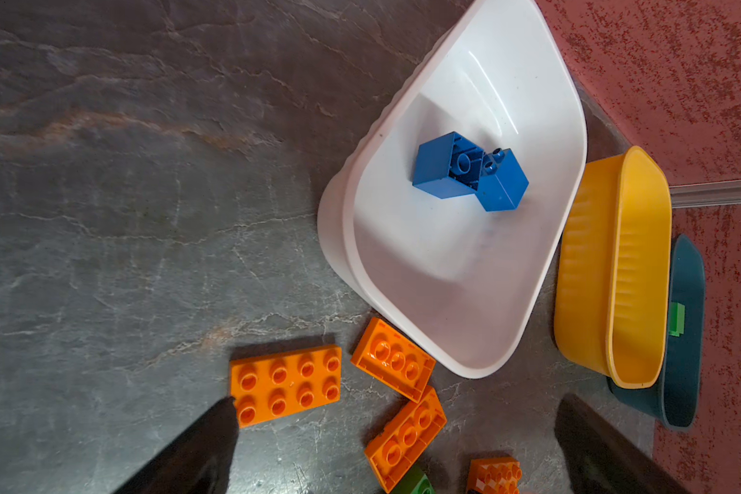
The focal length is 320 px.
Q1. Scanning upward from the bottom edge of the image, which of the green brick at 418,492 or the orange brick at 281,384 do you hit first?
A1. The green brick

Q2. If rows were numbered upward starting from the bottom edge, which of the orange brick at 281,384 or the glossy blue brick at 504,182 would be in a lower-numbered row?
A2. The orange brick

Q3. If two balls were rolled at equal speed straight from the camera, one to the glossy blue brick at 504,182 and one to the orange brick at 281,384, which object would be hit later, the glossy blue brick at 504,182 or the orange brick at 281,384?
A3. The glossy blue brick

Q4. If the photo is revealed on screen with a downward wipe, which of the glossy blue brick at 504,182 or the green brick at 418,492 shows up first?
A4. The glossy blue brick

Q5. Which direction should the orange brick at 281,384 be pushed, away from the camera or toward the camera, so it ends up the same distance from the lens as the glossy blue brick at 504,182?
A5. Away from the camera

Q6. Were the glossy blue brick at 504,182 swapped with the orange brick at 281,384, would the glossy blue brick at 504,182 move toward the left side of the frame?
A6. Yes

